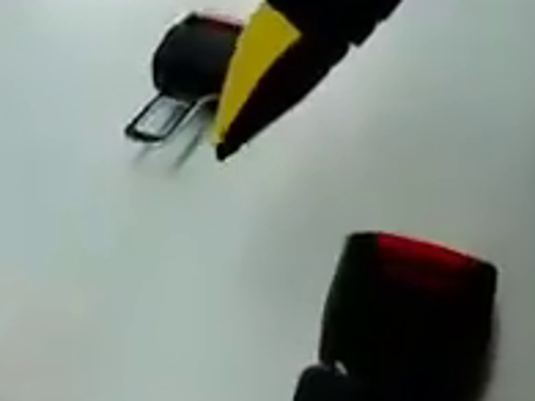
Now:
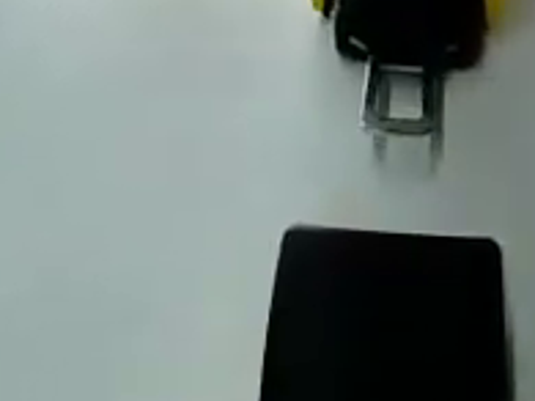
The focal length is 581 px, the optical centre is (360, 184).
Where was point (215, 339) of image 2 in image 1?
out of view
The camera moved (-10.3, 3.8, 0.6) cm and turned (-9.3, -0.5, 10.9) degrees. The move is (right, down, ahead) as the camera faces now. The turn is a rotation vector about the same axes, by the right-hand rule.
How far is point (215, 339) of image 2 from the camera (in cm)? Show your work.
Same point in image 1: out of view, so can't triangulate
Estimated depth ~ 14.6 cm
